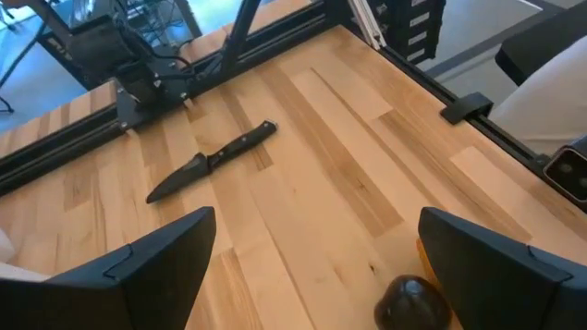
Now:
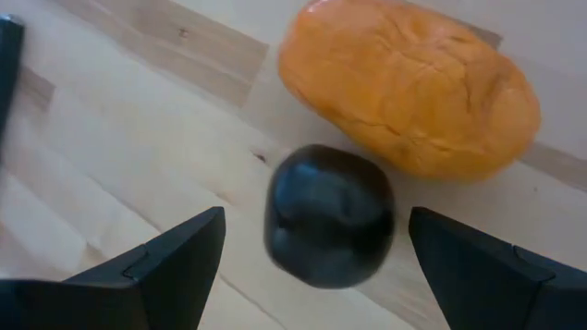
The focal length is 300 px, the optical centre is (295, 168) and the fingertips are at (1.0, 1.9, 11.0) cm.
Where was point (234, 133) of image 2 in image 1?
[363, 248]
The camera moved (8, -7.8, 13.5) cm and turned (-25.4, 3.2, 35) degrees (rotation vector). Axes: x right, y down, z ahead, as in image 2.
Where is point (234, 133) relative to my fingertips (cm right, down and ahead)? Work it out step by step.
Same point in image 1: (363, 248)
Lens distortion: small
With the camera's turn undone = (363, 248) rotated by (25.4, -3.2, -35) degrees = (340, 72)
Disparity in x = 340 - 234 = 106 px
Pixels from centre = 340 - 295 = 45 px
Depth = (focal length * move right - pixels from centre * move ahead) / disparity = (300 * 8 - 45 * 13.5) / 106 = (2400 - 607.5) / 106 = 1792.5 / 106 = 16.9 cm
Right of the camera = (x - centre x) * depth / focal length = (234 - 295) * 16.9 / 300 = -3.4 cm
Down from the camera = (y - centre y) * depth / focal length = (133 - 168) * 16.9 / 300 = -2.0 cm
From the fingertips = (right, down, depth) - fingertips = (-3.4, -2.0, 16.9) - (1.0, 1.9, 11.0) = (-4.4, -3.9, 5.9) cm
Between the fingers? no
